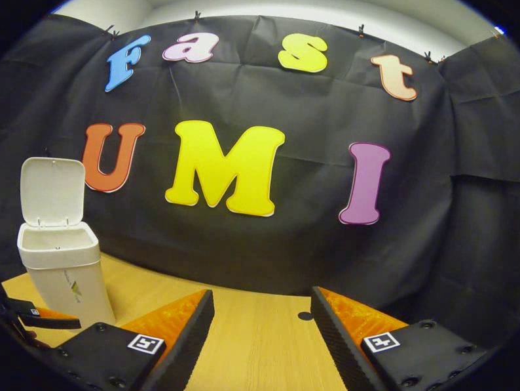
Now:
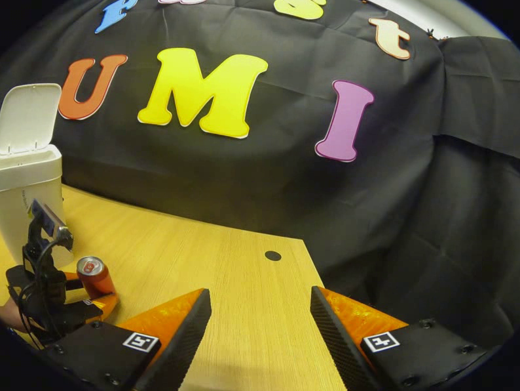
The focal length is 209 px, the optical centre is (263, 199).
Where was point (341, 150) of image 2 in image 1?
[364, 214]
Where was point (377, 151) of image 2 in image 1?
[398, 205]
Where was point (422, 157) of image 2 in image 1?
[442, 201]
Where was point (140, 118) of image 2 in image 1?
[168, 198]
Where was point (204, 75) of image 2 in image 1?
[224, 152]
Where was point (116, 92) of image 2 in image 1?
[139, 164]
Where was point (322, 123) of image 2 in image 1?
[344, 191]
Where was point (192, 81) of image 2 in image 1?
[213, 159]
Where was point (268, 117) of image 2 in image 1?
[291, 191]
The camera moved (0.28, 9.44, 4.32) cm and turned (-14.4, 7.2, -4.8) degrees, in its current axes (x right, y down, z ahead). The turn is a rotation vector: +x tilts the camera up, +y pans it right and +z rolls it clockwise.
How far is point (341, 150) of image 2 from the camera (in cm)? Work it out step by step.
Match in image 1: (364, 214)
Lens distortion: too large to triangulate
Depth by eye ≈ 64.2 cm
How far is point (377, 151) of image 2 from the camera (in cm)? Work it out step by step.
Match in image 1: (398, 205)
Lens distortion: too large to triangulate
Depth by eye ≈ 65.3 cm
